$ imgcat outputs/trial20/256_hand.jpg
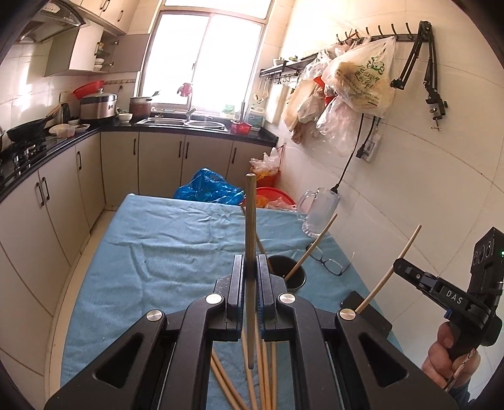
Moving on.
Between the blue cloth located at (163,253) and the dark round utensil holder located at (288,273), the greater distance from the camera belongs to the blue cloth.
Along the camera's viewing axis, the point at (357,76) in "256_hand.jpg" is 0.439 m out.
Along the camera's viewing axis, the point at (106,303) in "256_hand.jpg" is 0.252 m out.
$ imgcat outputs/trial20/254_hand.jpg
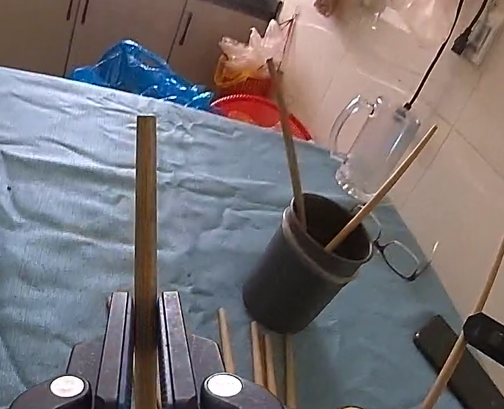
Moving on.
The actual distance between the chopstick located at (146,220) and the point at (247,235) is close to 0.344 m.
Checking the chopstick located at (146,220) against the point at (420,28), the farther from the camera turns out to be the point at (420,28).
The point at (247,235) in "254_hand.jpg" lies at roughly 0.448 m from the camera.
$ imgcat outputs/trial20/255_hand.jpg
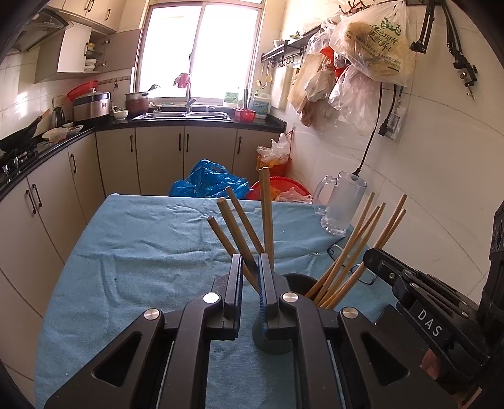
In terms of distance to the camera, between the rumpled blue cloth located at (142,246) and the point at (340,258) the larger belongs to the rumpled blue cloth located at (142,246).
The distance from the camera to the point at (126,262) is 0.291 m.
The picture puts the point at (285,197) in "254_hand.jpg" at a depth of 0.544 m.
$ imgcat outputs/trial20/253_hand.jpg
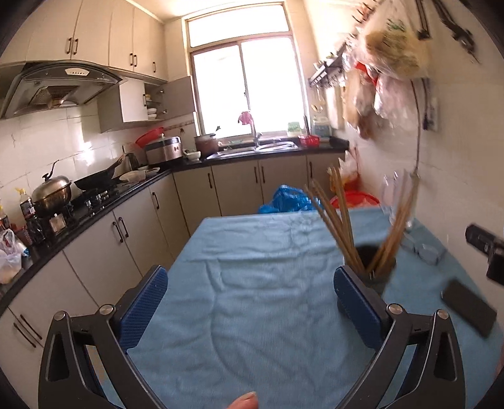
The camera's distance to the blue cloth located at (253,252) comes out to 0.452 m.
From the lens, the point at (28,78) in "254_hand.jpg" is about 0.506 m away.
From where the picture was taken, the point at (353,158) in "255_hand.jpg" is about 0.666 m away.
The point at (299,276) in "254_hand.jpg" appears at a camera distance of 0.325 m.
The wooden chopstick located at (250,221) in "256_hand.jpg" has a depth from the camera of 0.108 m.
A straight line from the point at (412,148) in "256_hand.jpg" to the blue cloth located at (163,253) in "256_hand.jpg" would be 0.782 m long.
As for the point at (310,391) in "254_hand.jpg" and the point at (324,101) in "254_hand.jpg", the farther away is the point at (324,101) in "254_hand.jpg".
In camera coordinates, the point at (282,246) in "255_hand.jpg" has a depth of 0.404 m.
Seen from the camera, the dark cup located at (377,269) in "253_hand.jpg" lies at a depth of 0.238 m.
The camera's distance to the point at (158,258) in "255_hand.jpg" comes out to 0.318 m.
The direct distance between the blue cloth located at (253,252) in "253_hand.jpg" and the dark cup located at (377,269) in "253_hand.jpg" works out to 0.284 m.
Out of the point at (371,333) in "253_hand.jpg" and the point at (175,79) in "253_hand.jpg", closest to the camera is the point at (371,333) in "253_hand.jpg".
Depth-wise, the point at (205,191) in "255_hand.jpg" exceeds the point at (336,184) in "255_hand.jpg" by 0.391 m.
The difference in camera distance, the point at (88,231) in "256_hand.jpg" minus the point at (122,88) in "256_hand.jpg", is -0.196 m.
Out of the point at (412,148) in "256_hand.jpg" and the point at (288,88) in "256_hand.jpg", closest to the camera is the point at (412,148) in "256_hand.jpg".
